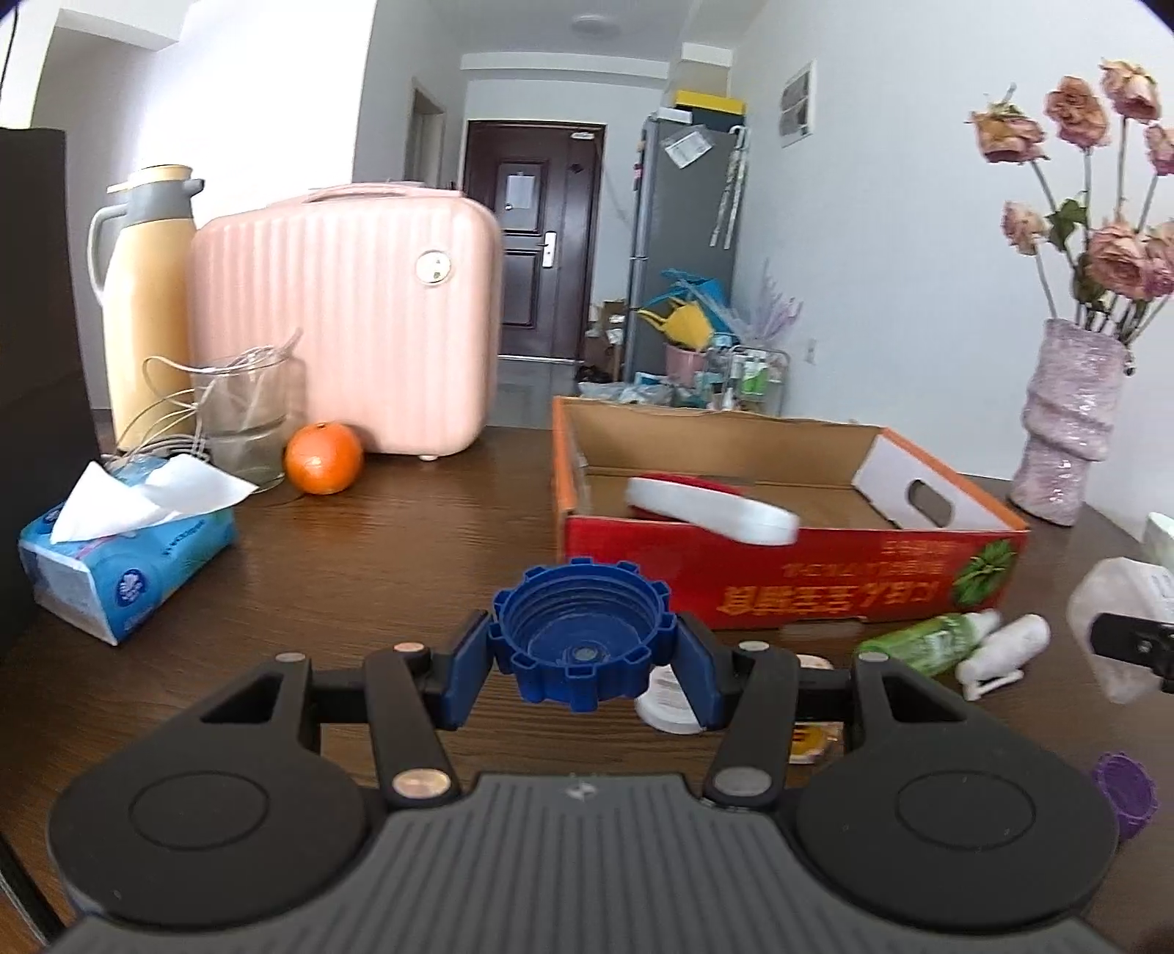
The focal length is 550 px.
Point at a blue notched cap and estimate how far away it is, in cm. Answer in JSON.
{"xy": [580, 632], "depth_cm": 14.8}
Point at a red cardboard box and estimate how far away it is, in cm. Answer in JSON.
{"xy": [793, 588], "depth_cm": 28.7}
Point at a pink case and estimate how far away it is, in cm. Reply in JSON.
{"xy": [345, 316], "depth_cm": 41.8}
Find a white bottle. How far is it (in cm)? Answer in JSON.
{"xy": [1006, 646], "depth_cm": 24.7}
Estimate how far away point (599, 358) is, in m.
4.24
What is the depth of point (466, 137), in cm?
388.9
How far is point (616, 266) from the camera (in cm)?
438.2
